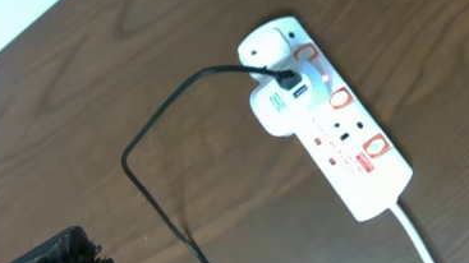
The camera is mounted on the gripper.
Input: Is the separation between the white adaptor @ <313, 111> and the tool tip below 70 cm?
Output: Yep
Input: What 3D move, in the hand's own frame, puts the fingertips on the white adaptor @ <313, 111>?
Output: Right: 2.3 cm, down: 9.9 cm, forward: 26.9 cm
